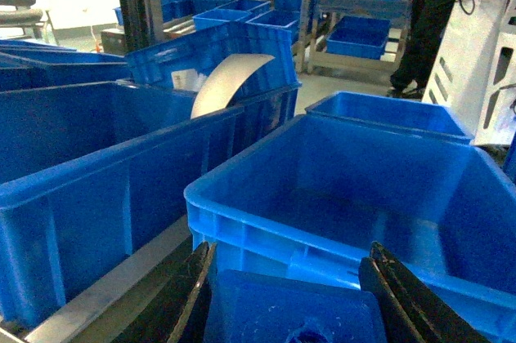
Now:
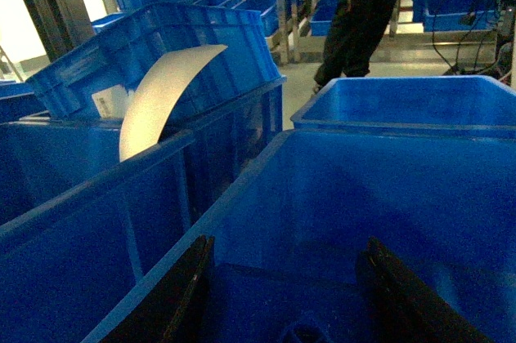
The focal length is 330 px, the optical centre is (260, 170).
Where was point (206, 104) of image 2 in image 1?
[250, 91]
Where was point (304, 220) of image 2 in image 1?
[304, 174]
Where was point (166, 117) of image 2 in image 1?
[231, 95]
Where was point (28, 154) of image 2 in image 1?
[119, 106]
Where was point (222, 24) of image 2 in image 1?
[265, 38]
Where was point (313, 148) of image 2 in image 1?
[317, 128]
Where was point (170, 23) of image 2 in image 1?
[237, 34]
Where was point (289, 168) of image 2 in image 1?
[300, 137]
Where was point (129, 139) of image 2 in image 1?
[201, 105]
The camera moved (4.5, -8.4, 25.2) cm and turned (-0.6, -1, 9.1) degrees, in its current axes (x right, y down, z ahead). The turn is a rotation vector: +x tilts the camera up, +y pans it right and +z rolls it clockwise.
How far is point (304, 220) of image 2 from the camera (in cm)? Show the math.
Match in image 1: (304, 174)
Lens distortion: small
Without the rotation = (304, 174) rotated by (0.6, 1, -9.1) degrees = (310, 163)
Disparity in y = 163 − 220 = -57 px
Pixels from centre = 163 − 170 = -7 px
Depth = (focal length × move down − pixels from centre × move ahead) / disparity = (330 × (-8.4) − (-7) × 25.2) / (-57) = (-2772 − (-176.4)) / (-57) = -2595.6 / (-57) = 45.5 cm
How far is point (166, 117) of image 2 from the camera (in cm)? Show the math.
Match in image 1: (231, 95)
Lens distortion: small
Without the rotation = (231, 95) rotated by (0.6, 1, -9.1) degrees = (225, 97)
Disparity in x = 225 − 166 = 59 px
Pixels from centre = 225 − 260 = -35 px
Depth = (focal length × move right − pixels from centre × move ahead) / disparity = (330 × 4.5 − (-35) × 25.2) / 59 = (1485 − (-882)) / 59 = 2367 / 59 = 40.1 cm
